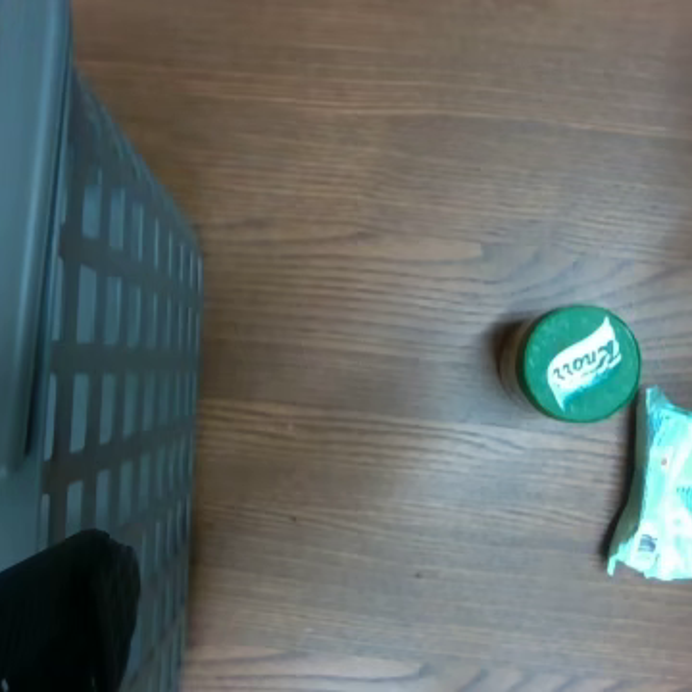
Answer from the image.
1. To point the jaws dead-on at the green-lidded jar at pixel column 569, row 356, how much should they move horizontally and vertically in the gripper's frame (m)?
right 0.080 m / down 0.080 m
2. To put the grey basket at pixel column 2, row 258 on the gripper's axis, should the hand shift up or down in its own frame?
up
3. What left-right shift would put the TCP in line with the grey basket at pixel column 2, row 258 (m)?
left 0.100 m
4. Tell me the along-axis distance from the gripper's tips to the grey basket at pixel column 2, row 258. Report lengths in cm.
7.2 cm
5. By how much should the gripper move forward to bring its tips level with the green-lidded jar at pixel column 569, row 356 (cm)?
22.9 cm
